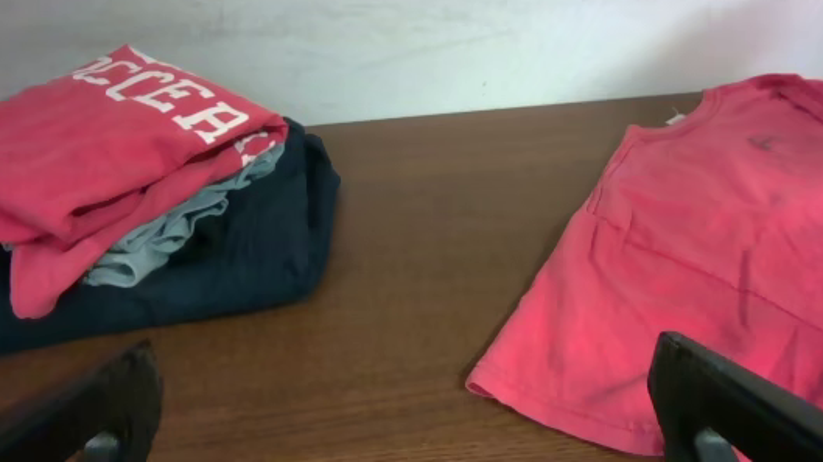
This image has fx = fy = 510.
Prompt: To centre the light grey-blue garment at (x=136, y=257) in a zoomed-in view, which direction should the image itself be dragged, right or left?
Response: right

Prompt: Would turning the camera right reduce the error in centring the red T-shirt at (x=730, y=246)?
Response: yes

